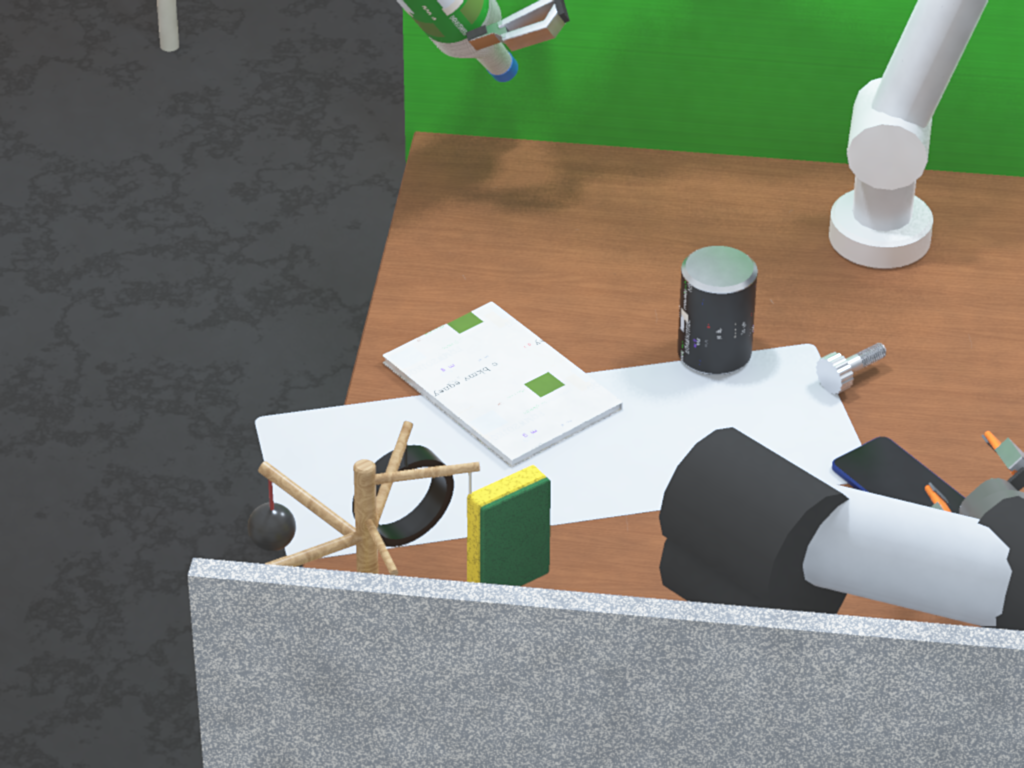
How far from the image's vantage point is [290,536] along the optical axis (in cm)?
273.0

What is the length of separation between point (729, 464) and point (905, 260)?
735mm

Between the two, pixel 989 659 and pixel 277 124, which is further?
pixel 277 124

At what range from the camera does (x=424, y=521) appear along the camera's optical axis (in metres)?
2.794

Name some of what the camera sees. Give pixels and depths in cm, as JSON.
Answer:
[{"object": "ball", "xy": [271, 527], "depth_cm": 271.9}, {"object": "sponge", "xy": [509, 529], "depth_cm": 264.4}]

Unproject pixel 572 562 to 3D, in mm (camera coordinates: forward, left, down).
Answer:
(2875, -56, 164)

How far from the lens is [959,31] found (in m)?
3.053

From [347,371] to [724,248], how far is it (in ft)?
3.683

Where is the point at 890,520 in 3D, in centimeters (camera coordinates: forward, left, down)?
(253.4, -30.7, 11.1)

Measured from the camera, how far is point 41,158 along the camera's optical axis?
446.4cm

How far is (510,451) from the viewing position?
2979 millimetres

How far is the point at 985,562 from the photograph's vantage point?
2.524m

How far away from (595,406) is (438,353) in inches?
6.84

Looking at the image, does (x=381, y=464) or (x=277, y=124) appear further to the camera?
(x=277, y=124)

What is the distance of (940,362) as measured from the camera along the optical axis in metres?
3.104

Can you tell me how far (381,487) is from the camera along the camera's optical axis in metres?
2.681

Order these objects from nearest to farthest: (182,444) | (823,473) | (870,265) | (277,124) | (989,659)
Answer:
1. (989,659)
2. (823,473)
3. (870,265)
4. (182,444)
5. (277,124)

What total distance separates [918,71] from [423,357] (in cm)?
56.4
